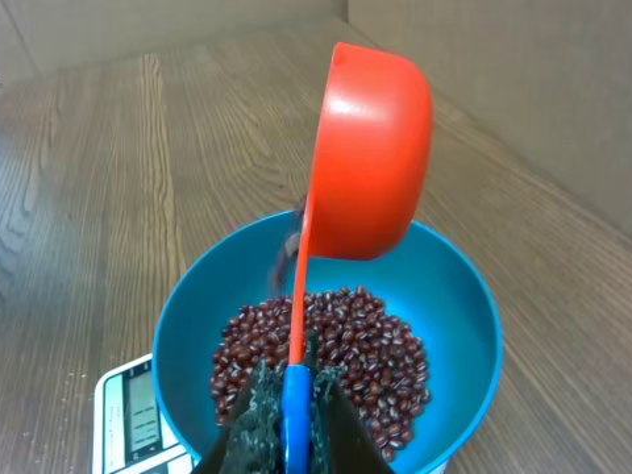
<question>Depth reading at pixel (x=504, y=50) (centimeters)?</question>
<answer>45.0</answer>
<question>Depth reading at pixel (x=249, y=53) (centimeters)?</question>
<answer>77.9</answer>
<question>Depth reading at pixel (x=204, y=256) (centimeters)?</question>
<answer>25.0</answer>
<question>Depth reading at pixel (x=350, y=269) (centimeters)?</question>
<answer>29.2</answer>
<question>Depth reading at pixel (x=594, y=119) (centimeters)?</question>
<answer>37.3</answer>
